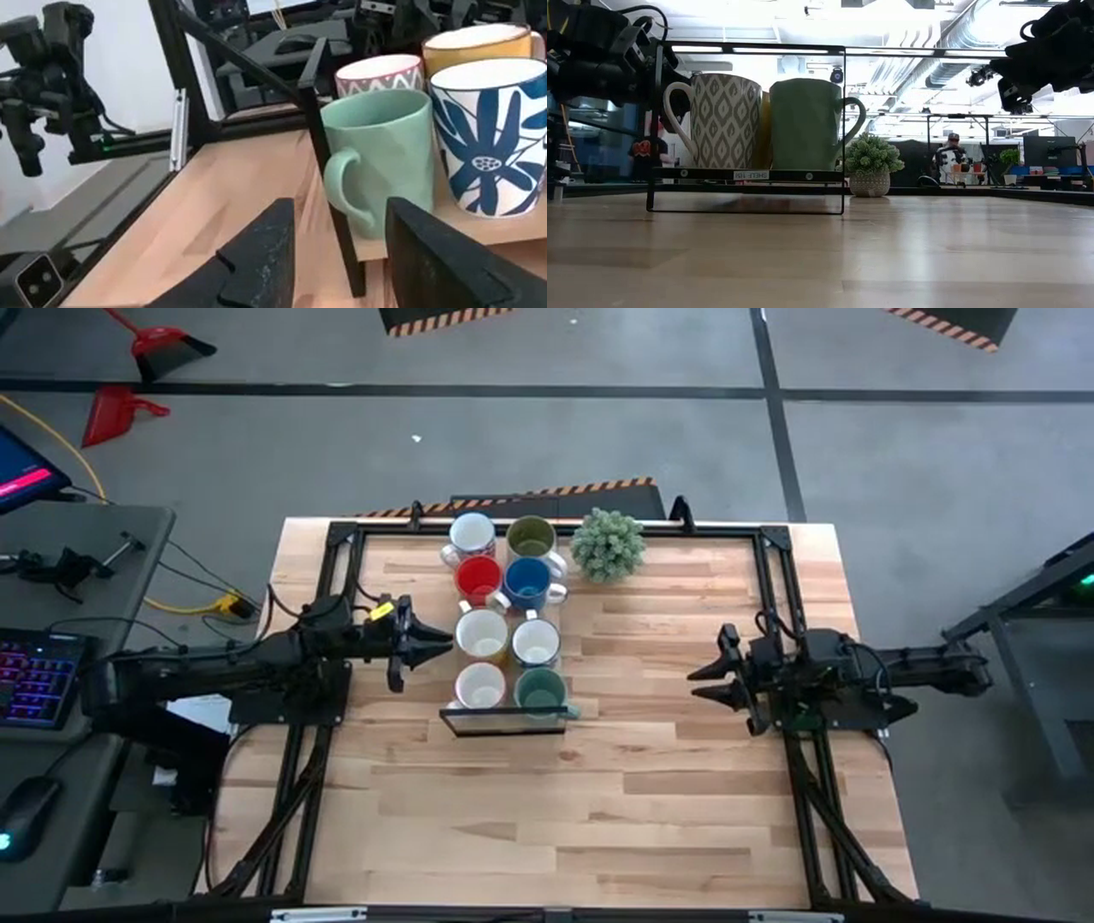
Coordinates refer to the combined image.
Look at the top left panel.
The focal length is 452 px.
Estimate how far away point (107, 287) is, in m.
0.450
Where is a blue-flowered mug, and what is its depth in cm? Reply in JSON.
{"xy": [501, 138], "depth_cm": 30.7}
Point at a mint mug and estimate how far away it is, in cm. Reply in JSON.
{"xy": [385, 166], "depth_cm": 31.3}
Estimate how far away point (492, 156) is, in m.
0.314
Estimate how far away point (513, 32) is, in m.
0.383
